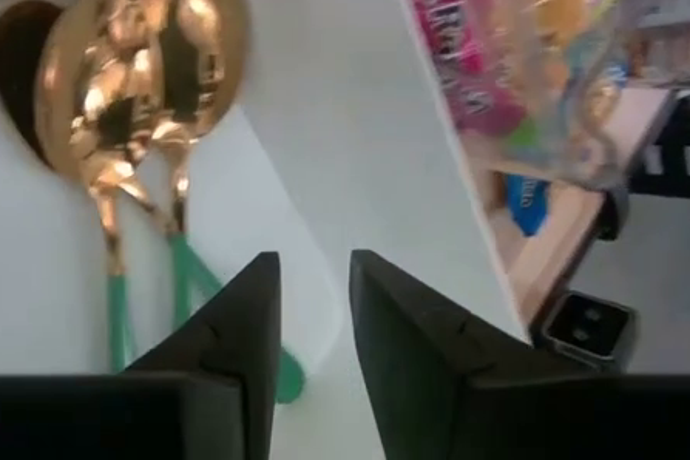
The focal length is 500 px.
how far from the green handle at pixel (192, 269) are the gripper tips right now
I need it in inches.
3.3 inches

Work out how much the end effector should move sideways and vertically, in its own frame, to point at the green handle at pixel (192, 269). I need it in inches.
1.6 inches to the left and 1.4 inches down

